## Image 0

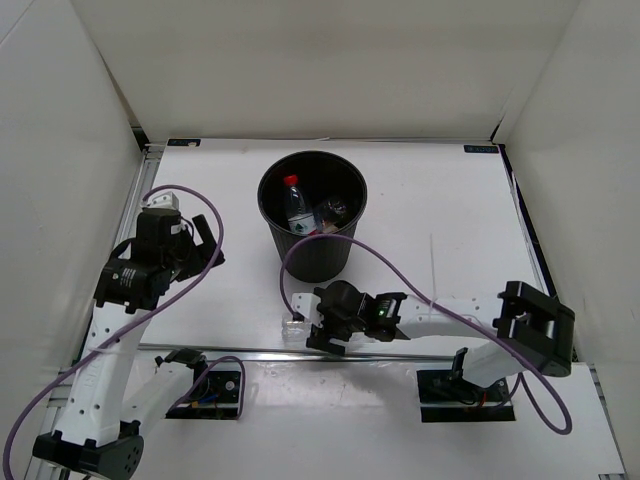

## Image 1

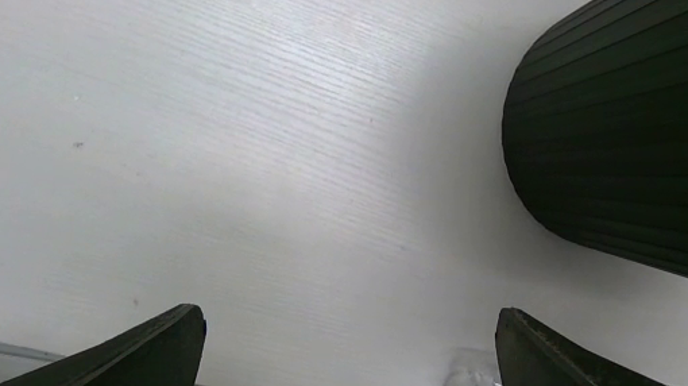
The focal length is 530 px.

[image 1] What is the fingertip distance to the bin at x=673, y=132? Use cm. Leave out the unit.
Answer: 17.5
